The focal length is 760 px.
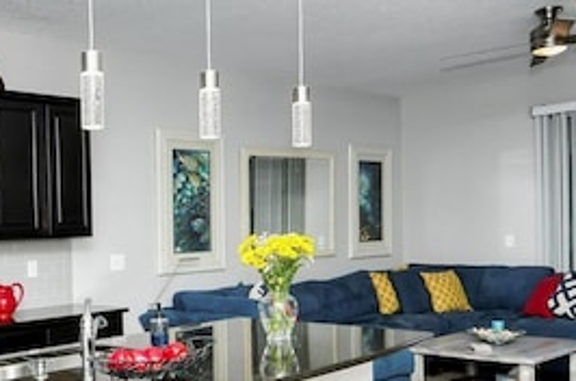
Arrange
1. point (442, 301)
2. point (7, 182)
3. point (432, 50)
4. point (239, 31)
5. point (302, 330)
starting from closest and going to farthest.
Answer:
1. point (302, 330)
2. point (7, 182)
3. point (239, 31)
4. point (432, 50)
5. point (442, 301)

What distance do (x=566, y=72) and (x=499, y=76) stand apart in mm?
574

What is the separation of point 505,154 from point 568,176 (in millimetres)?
651

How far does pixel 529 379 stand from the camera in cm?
543

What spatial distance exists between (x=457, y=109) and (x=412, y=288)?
2.06 metres

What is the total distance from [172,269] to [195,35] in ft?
5.92

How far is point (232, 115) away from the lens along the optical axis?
660cm

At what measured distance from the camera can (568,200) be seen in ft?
25.2

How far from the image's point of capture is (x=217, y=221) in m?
6.33

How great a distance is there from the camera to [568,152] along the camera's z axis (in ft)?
25.2

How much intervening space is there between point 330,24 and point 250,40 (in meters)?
0.61

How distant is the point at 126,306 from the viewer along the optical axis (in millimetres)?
5488

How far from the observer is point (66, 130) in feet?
15.4

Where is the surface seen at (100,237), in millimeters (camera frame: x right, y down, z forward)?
(-1343, 333, 5329)

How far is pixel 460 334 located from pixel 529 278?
152 centimetres

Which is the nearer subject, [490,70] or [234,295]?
[234,295]

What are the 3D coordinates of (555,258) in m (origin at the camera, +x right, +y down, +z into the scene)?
(2.41, 0.65, 7.76)

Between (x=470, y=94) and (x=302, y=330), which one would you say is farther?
(x=470, y=94)

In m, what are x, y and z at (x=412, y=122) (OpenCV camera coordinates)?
(1.28, -0.73, 8.72)

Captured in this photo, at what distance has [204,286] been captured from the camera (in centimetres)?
617

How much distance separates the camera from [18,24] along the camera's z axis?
4685mm

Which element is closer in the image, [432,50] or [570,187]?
[432,50]

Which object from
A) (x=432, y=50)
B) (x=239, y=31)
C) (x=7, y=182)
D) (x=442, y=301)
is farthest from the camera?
(x=442, y=301)
